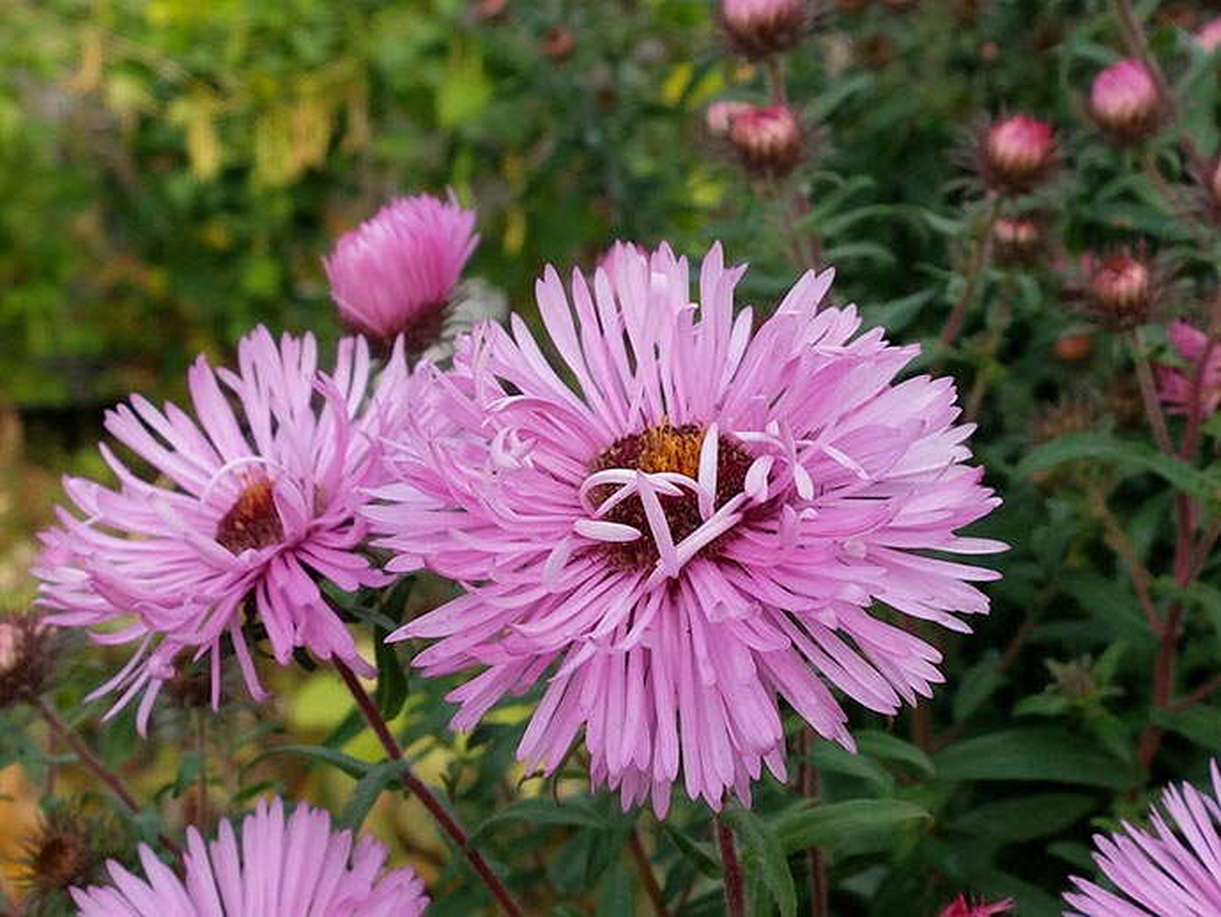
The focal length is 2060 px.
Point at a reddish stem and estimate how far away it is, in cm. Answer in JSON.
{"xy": [96, 765], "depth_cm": 18.1}
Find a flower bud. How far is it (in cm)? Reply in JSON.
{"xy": [402, 269], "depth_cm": 18.2}
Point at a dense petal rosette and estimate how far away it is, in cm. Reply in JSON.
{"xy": [683, 523], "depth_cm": 15.1}
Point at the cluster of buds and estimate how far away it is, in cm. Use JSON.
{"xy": [758, 137], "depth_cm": 20.7}
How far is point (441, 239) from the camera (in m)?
0.185
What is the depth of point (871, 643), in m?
0.140
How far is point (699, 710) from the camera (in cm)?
13.9
